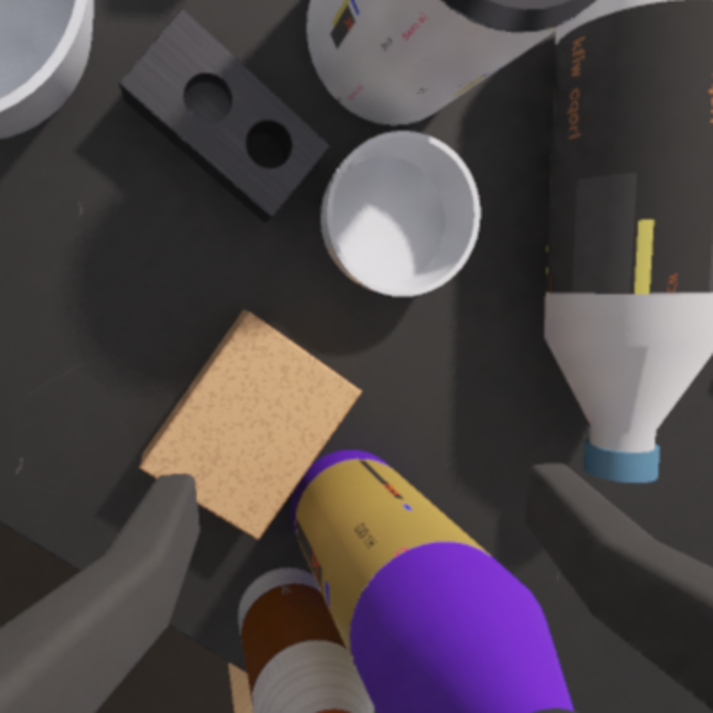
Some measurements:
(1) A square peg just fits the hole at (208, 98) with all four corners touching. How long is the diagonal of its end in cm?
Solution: 1.9
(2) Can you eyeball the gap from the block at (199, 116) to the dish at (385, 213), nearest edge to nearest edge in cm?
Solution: 0.8
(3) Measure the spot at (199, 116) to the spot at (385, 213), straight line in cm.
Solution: 8.9
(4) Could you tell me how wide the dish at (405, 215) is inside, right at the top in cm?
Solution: 6.2
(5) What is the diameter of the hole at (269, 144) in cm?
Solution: 1.9
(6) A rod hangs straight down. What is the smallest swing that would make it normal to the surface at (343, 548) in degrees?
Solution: 90
